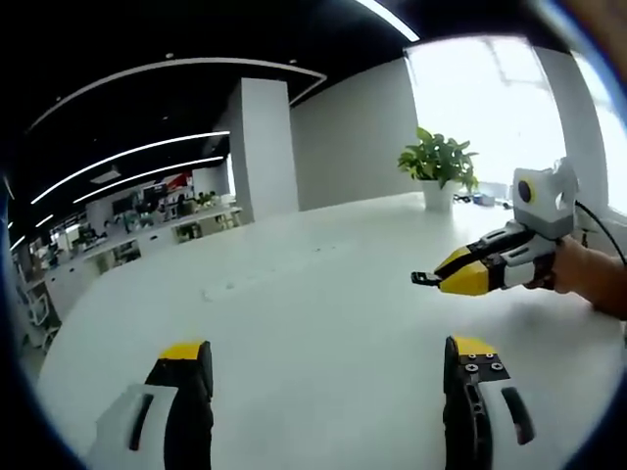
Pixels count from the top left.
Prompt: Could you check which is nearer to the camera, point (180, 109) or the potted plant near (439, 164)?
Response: potted plant near (439, 164)

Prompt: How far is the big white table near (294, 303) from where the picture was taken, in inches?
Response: 10.4

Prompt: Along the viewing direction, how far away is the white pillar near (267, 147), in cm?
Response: 227.2

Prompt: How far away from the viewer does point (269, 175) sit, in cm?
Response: 239.1

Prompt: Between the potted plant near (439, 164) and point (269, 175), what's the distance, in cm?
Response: 210.5

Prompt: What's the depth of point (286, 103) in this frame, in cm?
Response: 221.2

